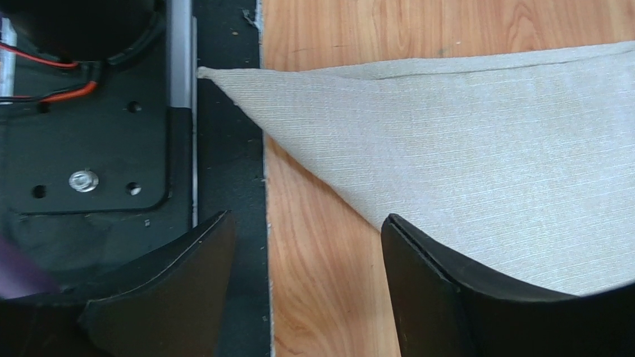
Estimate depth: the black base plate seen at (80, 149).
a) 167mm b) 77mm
a)
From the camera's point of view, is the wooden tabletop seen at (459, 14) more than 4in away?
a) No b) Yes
b)
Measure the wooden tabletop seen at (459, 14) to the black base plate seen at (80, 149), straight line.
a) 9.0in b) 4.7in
a)
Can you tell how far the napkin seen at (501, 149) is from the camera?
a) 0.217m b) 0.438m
a)
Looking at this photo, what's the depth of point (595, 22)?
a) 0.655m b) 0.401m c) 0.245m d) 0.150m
c)
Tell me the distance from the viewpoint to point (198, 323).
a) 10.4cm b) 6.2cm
a)
